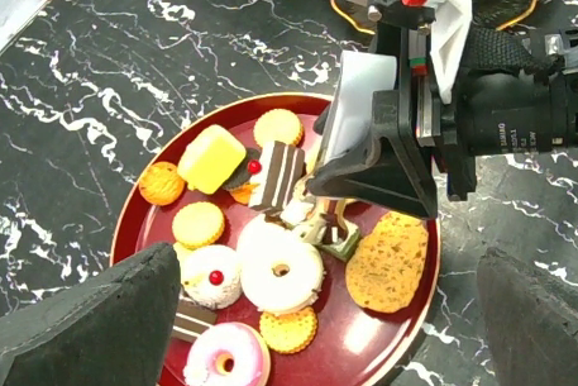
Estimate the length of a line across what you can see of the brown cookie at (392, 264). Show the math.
Real size ≈ 5.9 cm
Edge pixels: (357, 247), (420, 279)
Size in pixels = √((420 - 357)² + (279 - 247)²) = 71 px
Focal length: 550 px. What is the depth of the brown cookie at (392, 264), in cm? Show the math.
Distance = focal length · real size / size in pixels = 550 · 5.9 / 71 = 45.7 cm
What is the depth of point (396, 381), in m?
0.44
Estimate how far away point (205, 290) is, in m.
0.46
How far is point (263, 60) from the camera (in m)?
0.59
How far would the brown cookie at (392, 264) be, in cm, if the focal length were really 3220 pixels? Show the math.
Distance = focal length · real size / size in pixels = 3220 · 5.9 / 71 = 267.6 cm
